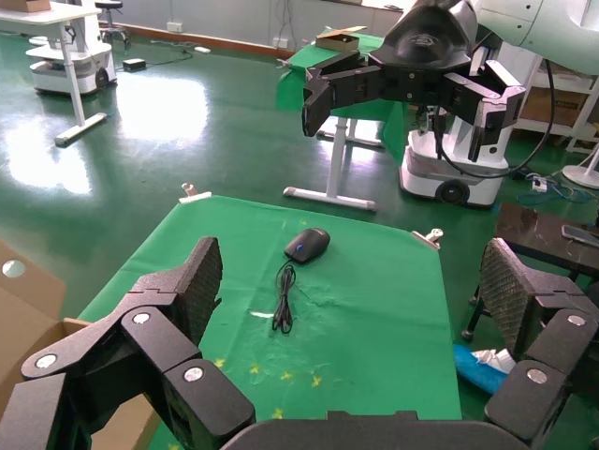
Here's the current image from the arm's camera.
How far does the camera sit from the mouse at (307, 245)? 76.8 centimeters, roughly.
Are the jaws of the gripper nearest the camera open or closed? Open
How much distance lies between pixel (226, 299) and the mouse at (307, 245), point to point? Straight line: 18.4 centimeters.
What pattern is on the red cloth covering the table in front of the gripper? The cloth on that table is green, not red.
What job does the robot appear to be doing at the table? Picking up a computer mouse
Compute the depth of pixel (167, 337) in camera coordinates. It's roughly 10.0 centimeters from the lens.
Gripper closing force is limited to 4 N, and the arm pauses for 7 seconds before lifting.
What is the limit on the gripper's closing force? 4 N
